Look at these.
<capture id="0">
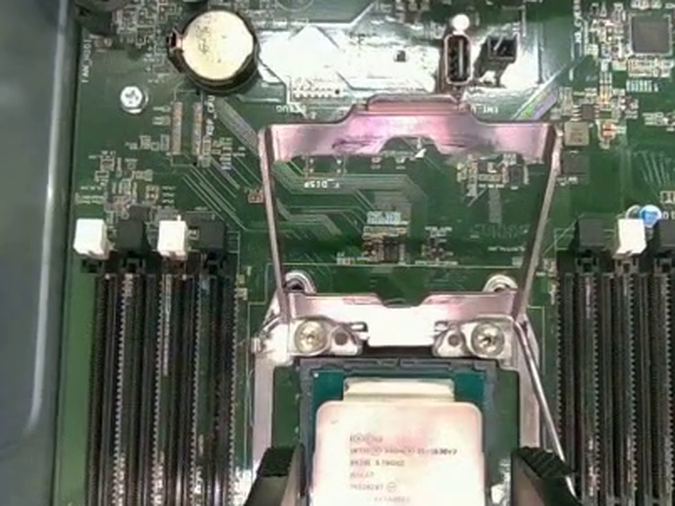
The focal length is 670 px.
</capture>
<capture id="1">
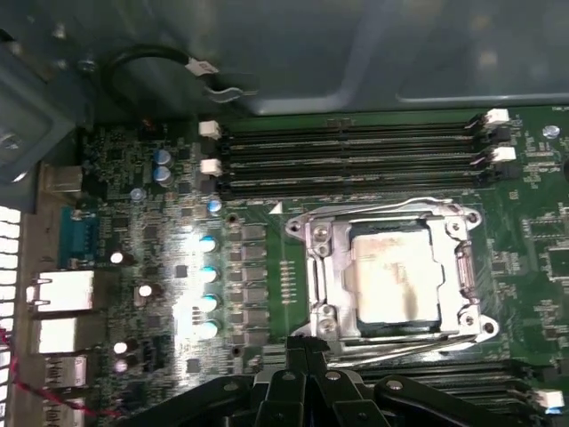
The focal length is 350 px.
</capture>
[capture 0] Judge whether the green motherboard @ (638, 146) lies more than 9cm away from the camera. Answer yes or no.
Yes

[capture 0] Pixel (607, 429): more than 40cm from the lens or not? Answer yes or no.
No

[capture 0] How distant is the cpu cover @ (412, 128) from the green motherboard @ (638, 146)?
Measured in 3D, the distance from the green motherboard @ (638, 146) to the cpu cover @ (412, 128) is 6.4cm.

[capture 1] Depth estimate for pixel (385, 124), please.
Relative to the camera, pixel (385, 124) sits at a depth of 19.3cm.

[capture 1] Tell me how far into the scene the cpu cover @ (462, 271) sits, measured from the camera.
From where the picture was taken, the cpu cover @ (462, 271) is about 17.5cm away.

